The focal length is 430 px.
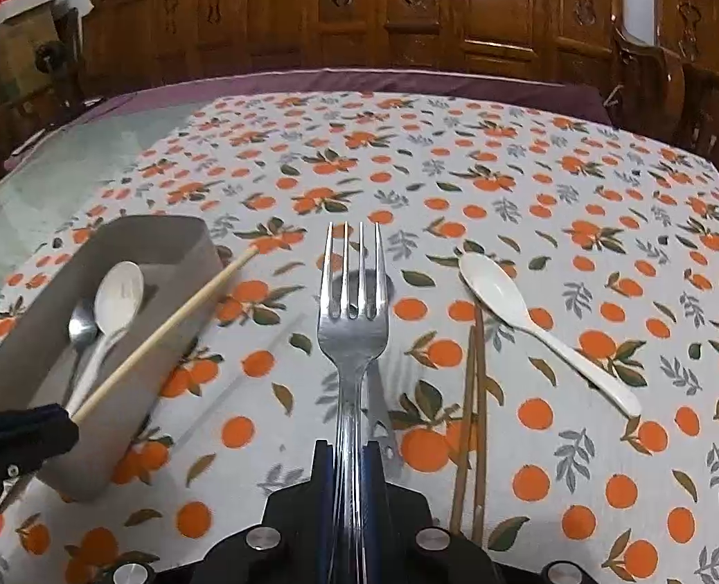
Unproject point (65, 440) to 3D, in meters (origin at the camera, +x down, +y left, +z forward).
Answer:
(0.062, 0.131, 0.148)

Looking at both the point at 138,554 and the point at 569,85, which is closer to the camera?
the point at 138,554

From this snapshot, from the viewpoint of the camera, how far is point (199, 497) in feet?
0.66

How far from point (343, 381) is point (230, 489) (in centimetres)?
11.4

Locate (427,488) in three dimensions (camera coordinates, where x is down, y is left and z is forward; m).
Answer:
(0.098, -0.035, 0.197)

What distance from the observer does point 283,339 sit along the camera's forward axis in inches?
10.90

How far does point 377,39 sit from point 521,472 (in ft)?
4.21

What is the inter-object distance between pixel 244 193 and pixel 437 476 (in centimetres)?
33.7

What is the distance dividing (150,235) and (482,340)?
0.891ft

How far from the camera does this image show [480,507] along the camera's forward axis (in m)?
0.19

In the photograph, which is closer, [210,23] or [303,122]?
[303,122]

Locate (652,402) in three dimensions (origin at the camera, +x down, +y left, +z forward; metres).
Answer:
(0.063, -0.186, 0.217)

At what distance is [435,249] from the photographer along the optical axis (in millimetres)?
332

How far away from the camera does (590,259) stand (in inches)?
12.37

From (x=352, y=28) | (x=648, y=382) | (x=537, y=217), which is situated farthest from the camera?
(x=352, y=28)

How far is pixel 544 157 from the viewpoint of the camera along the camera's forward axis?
44.5 cm

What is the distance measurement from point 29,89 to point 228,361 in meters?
1.96

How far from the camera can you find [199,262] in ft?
0.91

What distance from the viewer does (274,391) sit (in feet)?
0.81

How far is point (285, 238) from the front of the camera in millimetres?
359

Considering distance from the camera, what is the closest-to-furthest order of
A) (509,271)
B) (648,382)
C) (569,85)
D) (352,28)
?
1. (648,382)
2. (509,271)
3. (569,85)
4. (352,28)

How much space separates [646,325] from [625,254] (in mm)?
83

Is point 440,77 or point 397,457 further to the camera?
point 440,77
